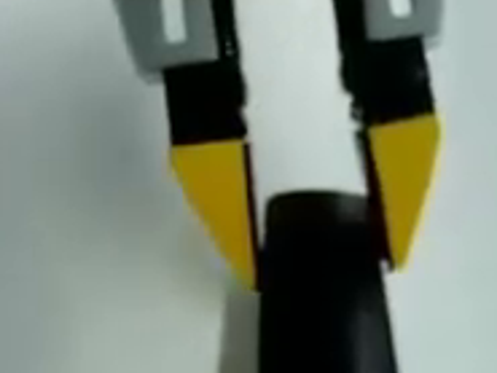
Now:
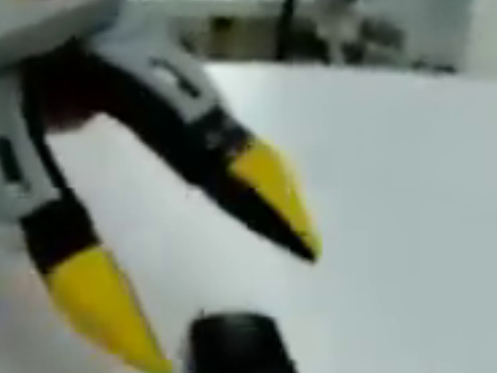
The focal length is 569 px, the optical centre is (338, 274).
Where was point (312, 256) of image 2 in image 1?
moved
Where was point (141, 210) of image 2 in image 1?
[262, 56]
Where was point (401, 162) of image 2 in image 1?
out of view
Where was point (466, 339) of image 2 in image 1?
out of view
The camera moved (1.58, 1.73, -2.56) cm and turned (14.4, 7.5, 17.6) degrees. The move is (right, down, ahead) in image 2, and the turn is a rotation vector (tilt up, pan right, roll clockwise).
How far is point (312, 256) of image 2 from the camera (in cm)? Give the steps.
Match in image 1: it moved, so can't triangulate
Estimated depth ≈ 20.6 cm
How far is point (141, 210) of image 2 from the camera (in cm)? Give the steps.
Match in image 1: (262, 56)
Lens distortion: too large to triangulate
Estimated depth ≈ 32.5 cm
